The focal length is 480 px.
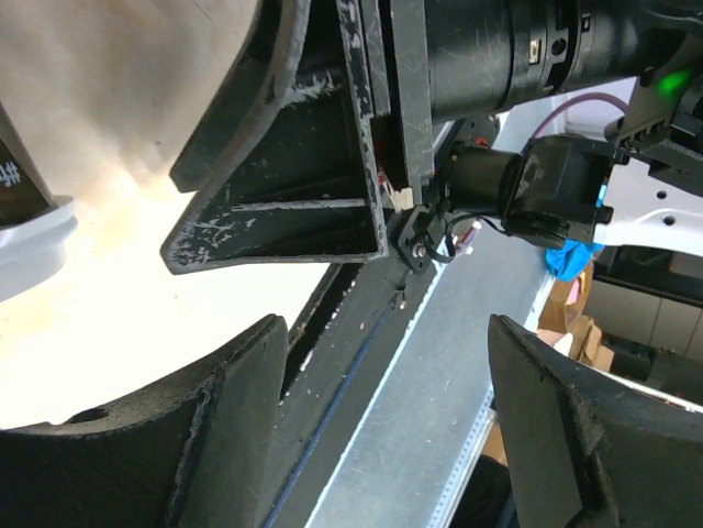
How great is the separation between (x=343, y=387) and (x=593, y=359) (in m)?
3.737

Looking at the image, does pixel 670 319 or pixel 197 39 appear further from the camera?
pixel 670 319

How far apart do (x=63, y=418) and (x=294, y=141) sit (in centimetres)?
17.9

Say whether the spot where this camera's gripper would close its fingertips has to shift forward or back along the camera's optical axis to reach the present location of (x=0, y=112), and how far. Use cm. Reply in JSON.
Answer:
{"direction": "forward", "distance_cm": 2.0}

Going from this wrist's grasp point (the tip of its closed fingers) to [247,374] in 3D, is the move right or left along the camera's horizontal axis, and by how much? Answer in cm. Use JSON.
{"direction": "left", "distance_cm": 3.4}

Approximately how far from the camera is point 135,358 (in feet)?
0.824

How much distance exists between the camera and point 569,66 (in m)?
0.159

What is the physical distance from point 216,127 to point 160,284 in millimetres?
92

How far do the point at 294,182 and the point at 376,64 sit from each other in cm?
5.0

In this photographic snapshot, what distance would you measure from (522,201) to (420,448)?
1.155ft

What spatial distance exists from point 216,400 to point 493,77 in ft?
0.439

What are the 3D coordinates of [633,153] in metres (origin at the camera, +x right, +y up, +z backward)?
(0.117, 0.046, -0.187)

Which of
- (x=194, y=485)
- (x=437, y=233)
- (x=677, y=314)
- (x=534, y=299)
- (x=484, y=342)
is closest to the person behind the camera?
(x=194, y=485)

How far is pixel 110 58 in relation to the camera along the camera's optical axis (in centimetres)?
20.3

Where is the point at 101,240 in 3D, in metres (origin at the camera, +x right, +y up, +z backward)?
(-0.112, 0.011, -0.221)

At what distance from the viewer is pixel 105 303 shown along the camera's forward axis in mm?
231

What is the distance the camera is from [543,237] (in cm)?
37.0

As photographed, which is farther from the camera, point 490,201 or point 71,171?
point 490,201

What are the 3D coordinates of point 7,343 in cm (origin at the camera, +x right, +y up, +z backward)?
(-14.1, -3.3, -20.3)

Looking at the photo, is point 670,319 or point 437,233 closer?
point 437,233

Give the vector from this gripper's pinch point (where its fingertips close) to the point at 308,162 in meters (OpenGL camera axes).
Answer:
(-0.025, 0.053, -0.008)

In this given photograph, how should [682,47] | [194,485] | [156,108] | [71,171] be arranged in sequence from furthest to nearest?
[156,108] > [71,171] > [682,47] > [194,485]

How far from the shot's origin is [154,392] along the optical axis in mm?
88

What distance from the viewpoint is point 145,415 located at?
7.3 centimetres

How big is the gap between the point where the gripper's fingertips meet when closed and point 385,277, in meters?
0.269

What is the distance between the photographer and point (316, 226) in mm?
174

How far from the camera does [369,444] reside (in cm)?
47.2
